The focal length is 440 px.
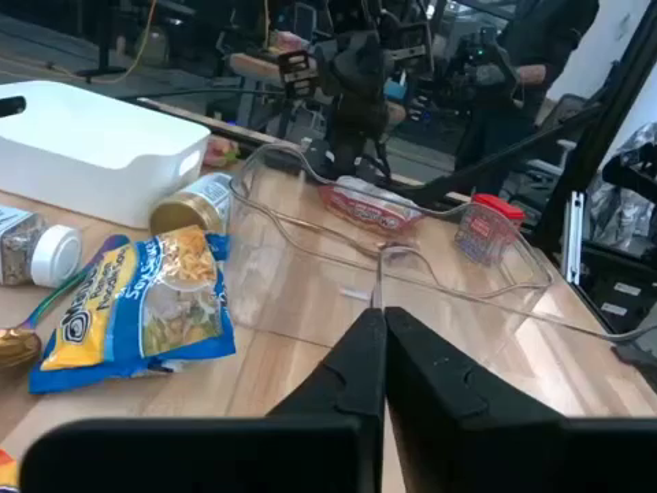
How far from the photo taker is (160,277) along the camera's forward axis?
28.9 centimetres

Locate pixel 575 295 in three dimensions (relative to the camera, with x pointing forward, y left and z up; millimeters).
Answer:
(598, -344, -68)

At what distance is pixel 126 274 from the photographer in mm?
300

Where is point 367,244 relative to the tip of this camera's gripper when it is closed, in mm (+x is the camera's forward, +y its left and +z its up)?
(442, -34, 23)

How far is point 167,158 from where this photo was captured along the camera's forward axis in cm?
41.4

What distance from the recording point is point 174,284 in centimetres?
28.4

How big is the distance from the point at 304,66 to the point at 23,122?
0.31 metres

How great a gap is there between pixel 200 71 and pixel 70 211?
453.2cm

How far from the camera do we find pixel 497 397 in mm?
62

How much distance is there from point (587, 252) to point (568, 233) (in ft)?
0.27

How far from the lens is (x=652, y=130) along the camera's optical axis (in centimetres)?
188.1

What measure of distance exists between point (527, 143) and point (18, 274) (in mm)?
645

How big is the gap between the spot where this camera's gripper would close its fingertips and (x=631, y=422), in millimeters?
76

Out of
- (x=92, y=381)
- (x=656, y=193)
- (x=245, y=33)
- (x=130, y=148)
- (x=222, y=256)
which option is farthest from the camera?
(x=245, y=33)

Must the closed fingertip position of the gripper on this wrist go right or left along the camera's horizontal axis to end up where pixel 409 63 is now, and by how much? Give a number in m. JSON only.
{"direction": "right", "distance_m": 0.081}

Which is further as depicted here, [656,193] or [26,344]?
[656,193]

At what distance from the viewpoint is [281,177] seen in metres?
0.69

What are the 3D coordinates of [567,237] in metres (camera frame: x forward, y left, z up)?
(0.672, -0.372, 0.014)

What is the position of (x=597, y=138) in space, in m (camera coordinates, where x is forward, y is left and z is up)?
(0.641, -0.401, 0.160)

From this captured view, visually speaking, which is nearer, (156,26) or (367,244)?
(367,244)

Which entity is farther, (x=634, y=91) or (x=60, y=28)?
(x=60, y=28)

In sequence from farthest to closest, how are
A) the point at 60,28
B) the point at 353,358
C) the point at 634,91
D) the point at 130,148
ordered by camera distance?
1. the point at 60,28
2. the point at 634,91
3. the point at 130,148
4. the point at 353,358

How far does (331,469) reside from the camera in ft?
0.12

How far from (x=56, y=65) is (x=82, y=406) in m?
4.62

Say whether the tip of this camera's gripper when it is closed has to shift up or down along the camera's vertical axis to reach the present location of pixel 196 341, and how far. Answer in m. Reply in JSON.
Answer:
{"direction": "down", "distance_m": 0.037}

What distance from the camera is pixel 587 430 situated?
0.03 meters

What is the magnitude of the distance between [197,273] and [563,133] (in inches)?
23.23
